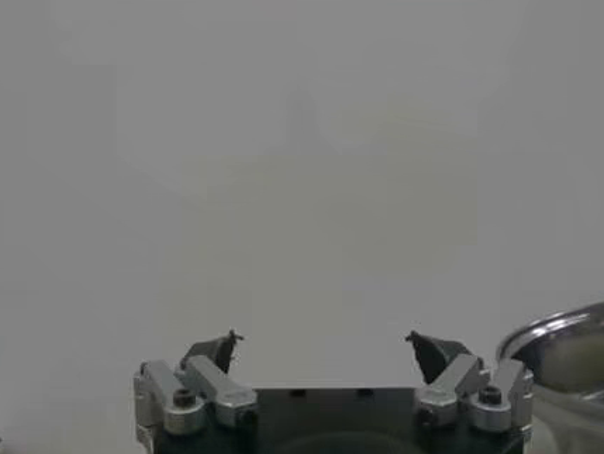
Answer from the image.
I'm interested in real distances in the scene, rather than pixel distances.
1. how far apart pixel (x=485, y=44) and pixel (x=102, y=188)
~55.0 centimetres
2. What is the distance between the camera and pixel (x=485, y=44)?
~62.0 centimetres
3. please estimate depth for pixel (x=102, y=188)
~62.9 centimetres
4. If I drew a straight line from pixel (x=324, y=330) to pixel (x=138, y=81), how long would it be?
~42.0 centimetres
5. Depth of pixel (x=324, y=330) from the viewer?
~62.4 centimetres
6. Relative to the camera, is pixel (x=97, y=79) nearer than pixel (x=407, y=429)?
nope
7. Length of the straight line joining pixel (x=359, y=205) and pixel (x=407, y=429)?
~48.5 centimetres
